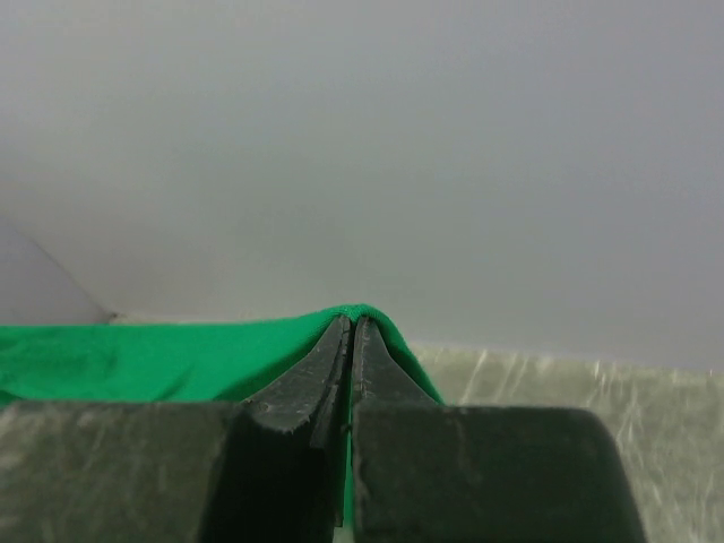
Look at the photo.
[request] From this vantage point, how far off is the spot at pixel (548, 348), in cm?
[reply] 67 centimetres
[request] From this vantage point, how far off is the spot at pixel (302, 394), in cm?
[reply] 8 centimetres
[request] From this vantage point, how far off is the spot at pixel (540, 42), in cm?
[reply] 36 centimetres
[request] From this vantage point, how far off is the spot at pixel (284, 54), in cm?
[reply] 43 centimetres
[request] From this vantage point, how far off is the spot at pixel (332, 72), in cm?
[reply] 43 centimetres
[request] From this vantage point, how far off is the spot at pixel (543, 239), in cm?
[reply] 51 centimetres
